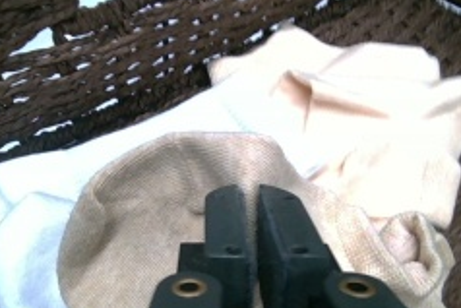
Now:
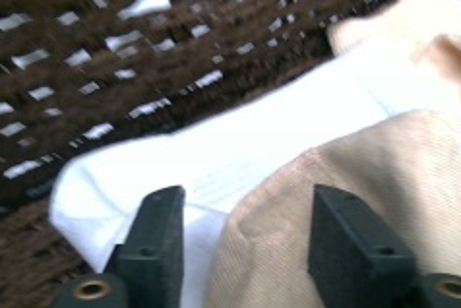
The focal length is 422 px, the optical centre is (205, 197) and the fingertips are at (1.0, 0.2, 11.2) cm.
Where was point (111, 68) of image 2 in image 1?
[5, 94]
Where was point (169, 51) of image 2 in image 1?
[54, 81]
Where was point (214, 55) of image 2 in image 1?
[107, 85]
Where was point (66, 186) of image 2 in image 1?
out of view
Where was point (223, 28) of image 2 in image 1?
[102, 63]
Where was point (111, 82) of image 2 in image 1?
[8, 105]
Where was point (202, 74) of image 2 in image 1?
[99, 100]
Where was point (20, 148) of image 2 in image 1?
out of view
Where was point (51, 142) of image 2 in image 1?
out of view
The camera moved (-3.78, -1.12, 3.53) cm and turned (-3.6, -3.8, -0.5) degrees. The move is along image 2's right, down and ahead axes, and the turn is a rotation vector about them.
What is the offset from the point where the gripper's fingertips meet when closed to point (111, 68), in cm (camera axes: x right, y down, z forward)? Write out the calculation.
In image 1: (5, 94)
Lens distortion: small
Without the rotation = (5, 94) rotated by (3.6, 3.8, 0.5) degrees = (36, 67)
Disparity in x = 36 - 111 = -75 px
Pixels from centre = 36 - 205 = -169 px
Depth = (focal length * move right - pixels from centre * move ahead) / disparity = (422 * (-3.78) - (-169) * 3.53) / (-75) = (-1595.16 - (-596.57)) / (-75) = -998.59 / (-75) = 13.3 cm
Right of the camera = (x - centre x) * depth / focal length = (111 - 205) * 13.3 / 422 = -3.0 cm
Down from the camera = (y - centre y) * depth / focal length = (68 - 197) * 13.3 / 422 = -4.1 cm
From the fingertips = (right, down, depth) - fingertips = (-3.0, -4.1, 13.3) - (1.0, 0.2, 11.2) = (-4.0, -4.3, 2.1) cm
If I closed now, would that point be between the fingertips? no
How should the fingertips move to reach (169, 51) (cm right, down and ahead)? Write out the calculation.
In image 1: (54, 81)
Lens distortion: small
Without the rotation = (54, 81) rotated by (3.6, 3.8, 0.5) degrees = (83, 54)
Disparity in x = 83 - 169 = -86 px
Pixels from centre = 83 - 205 = -122 px
Depth = (focal length * move right - pixels from centre * move ahead) / disparity = (422 * (-3.78) - (-122) * 3.53) / (-86) = (-1595.16 - (-430.66)) / (-86) = -1164.5 / (-86) = 13.5 cm
Right of the camera = (x - centre x) * depth / focal length = (169 - 205) * 13.5 / 422 = -1.2 cm
Down from the camera = (y - centre y) * depth / focal length = (51 - 197) * 13.5 / 422 = -4.7 cm
From the fingertips = (right, down, depth) - fingertips = (-1.2, -4.7, 13.5) - (1.0, 0.2, 11.2) = (-2.2, -4.9, 2.3) cm
If I closed now, would that point be between the fingertips? no
